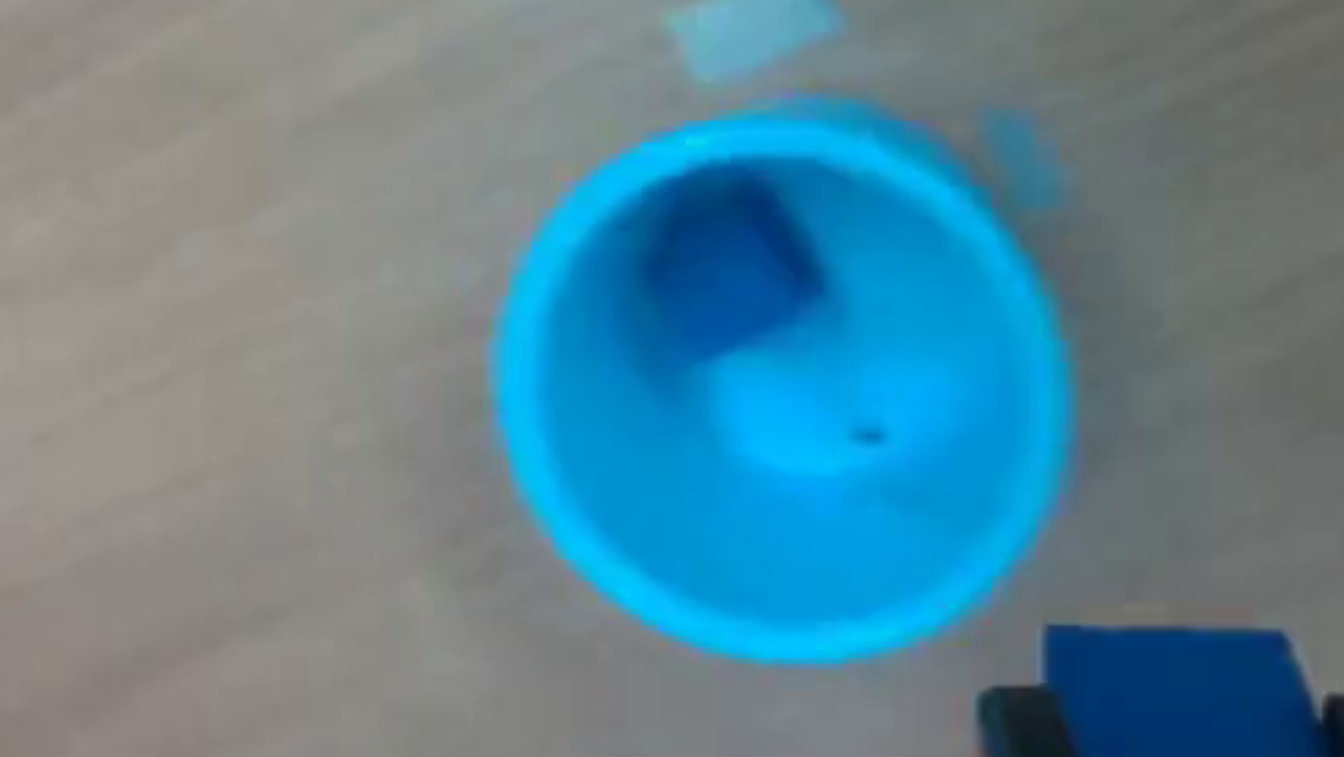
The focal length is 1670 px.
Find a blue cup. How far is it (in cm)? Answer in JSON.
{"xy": [796, 484], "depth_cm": 35.9}
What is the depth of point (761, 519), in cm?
34.0
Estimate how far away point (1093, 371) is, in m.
0.361
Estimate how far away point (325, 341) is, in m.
0.373
